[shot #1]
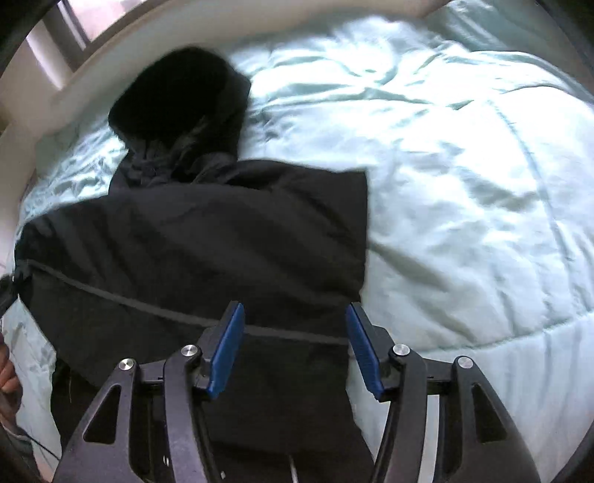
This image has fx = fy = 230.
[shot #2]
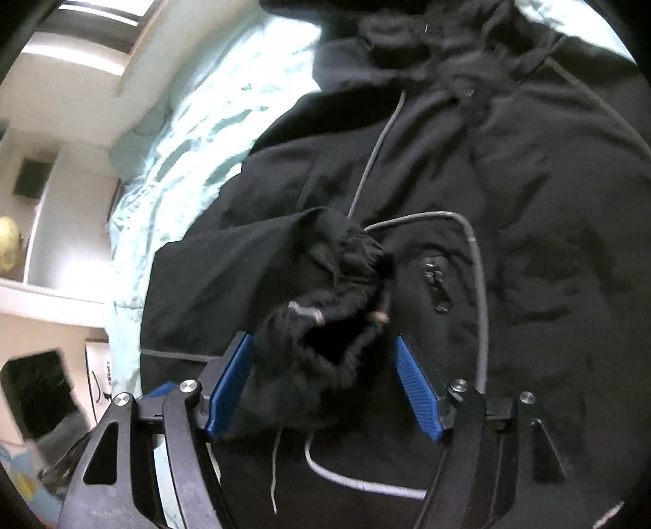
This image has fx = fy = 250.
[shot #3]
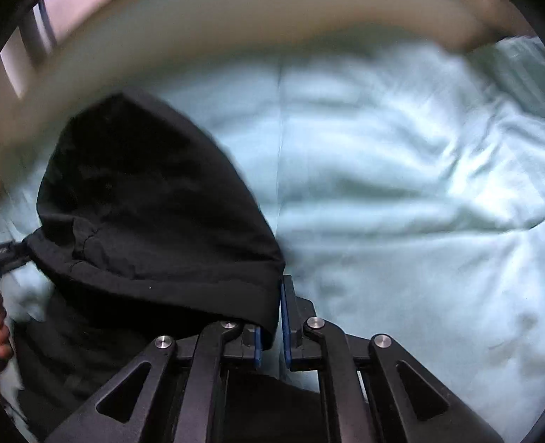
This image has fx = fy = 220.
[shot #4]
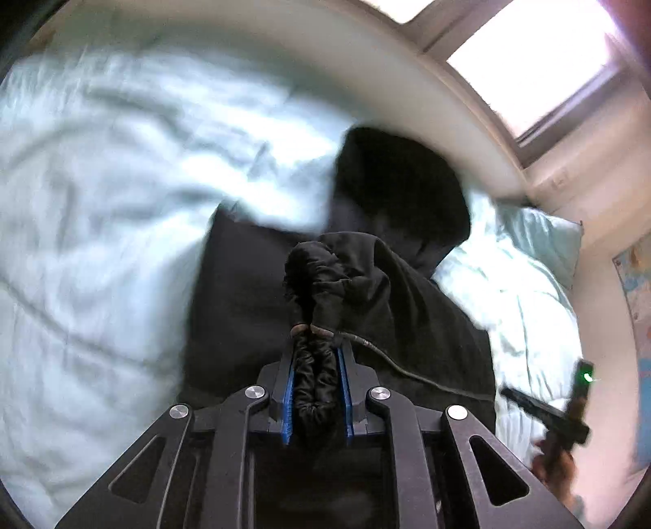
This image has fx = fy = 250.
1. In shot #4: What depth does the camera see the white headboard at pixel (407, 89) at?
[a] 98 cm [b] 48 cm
b
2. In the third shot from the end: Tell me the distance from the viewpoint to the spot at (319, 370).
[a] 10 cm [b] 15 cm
a
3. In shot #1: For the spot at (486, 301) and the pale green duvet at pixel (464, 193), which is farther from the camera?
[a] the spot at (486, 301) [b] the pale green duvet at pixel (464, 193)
b
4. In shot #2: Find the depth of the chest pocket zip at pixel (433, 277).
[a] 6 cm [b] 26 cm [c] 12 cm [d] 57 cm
c
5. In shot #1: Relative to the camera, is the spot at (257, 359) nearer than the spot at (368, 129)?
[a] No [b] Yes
b
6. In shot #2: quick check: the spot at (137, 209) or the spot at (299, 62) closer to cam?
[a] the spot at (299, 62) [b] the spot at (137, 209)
a
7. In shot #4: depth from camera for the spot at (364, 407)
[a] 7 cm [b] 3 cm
a
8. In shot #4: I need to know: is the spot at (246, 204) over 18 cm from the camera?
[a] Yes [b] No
a
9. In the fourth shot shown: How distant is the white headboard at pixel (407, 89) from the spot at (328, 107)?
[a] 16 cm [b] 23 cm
b
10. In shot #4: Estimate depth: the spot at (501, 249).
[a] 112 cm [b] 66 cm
b
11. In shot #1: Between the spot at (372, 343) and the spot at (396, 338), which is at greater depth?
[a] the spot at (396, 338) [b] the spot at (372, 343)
a
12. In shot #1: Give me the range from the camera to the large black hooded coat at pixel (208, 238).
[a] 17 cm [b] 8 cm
a
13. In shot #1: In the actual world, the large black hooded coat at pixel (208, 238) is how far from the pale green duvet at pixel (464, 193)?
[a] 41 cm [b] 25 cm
b
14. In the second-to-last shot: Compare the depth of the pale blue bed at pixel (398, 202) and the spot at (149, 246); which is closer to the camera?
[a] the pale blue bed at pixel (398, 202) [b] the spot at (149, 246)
b
